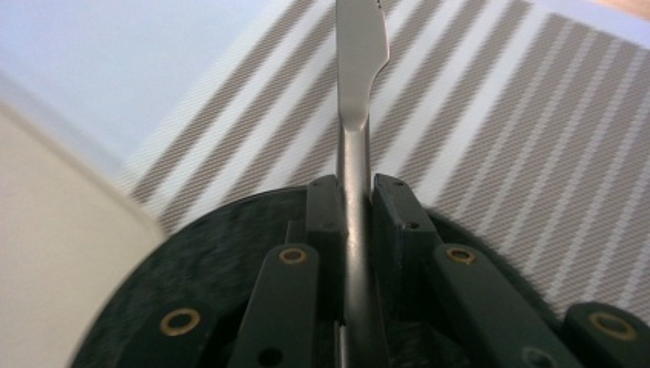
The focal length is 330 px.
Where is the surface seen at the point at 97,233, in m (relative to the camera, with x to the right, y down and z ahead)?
(-0.117, 0.026, 0.171)

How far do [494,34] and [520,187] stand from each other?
92mm

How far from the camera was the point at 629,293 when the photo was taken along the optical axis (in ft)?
0.47

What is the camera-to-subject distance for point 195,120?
189 mm

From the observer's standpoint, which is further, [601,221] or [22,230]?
[22,230]

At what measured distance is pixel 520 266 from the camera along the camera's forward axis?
0.495 feet

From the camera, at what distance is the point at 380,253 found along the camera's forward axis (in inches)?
3.40

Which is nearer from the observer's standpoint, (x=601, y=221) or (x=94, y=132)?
(x=601, y=221)

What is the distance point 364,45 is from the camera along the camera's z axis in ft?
0.48

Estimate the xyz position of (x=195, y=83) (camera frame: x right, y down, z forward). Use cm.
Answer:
(-7.6, -5.9, 19.6)

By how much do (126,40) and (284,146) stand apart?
13.0 centimetres

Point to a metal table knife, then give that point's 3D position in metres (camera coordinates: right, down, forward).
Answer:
[361,85], at (0.015, -0.040, 0.135)

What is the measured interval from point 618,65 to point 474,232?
12.4cm

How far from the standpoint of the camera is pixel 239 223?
146 millimetres

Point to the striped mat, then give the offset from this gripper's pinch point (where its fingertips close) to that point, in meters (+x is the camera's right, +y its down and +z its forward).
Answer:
[498, 115], offset (0.083, -0.042, 0.061)

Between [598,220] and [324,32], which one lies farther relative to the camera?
[324,32]

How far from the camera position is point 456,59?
187 millimetres

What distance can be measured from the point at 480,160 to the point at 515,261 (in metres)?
0.05

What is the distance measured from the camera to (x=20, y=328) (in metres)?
0.16

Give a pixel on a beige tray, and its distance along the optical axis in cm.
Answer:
(54, 253), 17.0 cm

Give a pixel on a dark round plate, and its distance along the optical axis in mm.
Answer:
(207, 269), 144 mm
